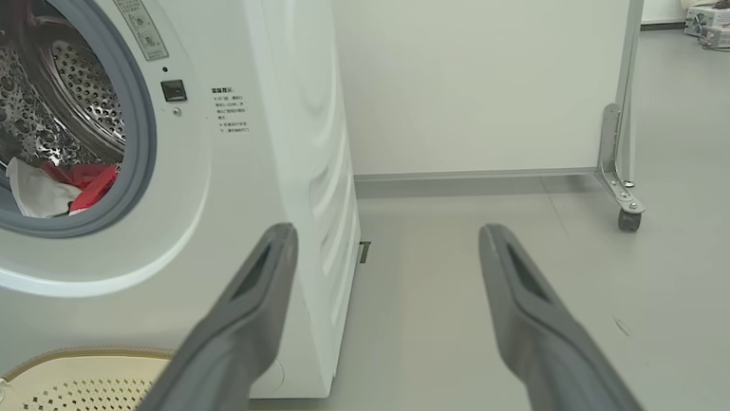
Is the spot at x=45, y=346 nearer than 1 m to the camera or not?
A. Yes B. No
A
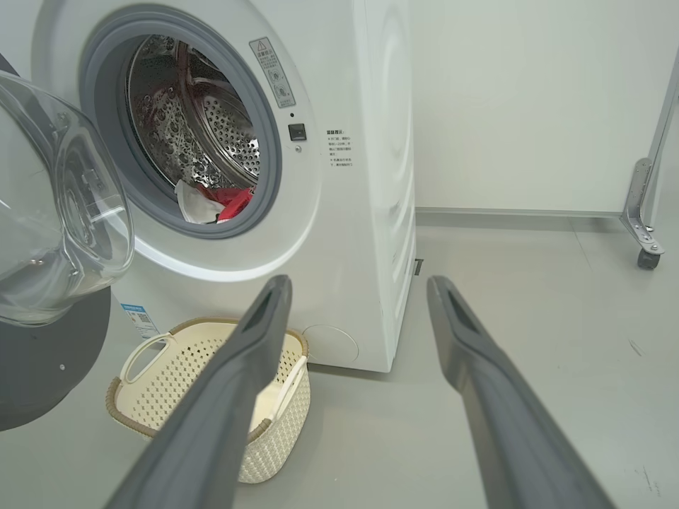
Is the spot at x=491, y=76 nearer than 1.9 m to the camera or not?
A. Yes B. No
A
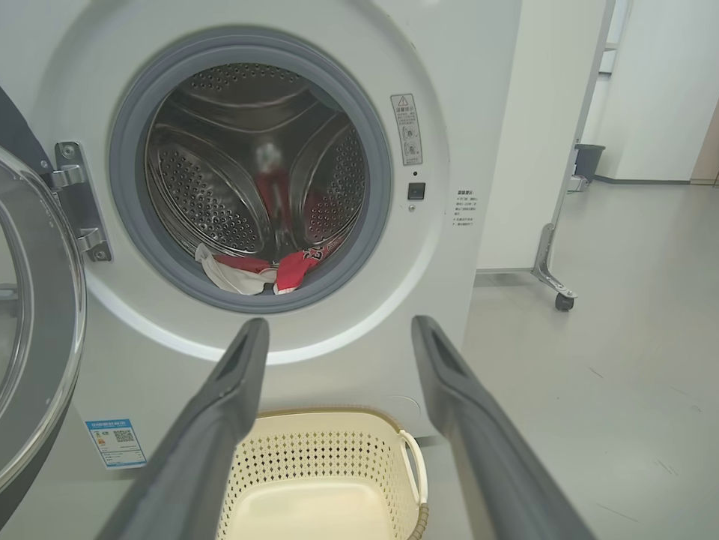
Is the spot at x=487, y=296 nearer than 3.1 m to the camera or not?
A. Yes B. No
A
